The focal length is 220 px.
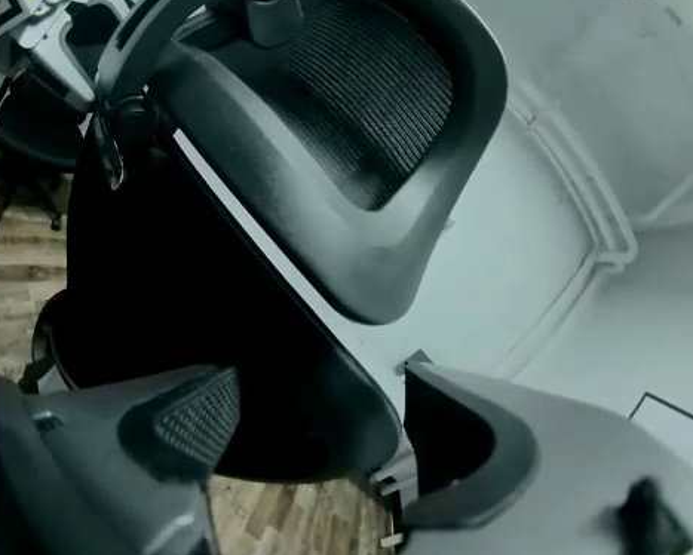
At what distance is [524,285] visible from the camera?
1662mm

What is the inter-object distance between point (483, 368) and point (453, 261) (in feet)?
3.075

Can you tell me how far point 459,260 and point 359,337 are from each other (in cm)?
95.5

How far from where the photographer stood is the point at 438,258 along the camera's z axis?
5.453ft

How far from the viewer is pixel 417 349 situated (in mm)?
1708

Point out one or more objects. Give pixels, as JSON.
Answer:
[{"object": "backrest", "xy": [345, 128]}]

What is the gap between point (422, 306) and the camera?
168.6cm

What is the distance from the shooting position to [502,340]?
1.700 meters

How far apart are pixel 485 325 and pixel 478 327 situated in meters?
0.069

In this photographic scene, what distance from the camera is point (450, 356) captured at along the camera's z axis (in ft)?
5.621

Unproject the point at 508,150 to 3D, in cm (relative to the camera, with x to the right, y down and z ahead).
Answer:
(144.5, -105.1, 158.6)

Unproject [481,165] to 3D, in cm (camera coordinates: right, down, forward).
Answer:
(113.9, -88.7, 160.4)

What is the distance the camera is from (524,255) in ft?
5.398

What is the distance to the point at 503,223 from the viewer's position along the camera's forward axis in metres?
1.633

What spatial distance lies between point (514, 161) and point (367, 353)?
2011 millimetres
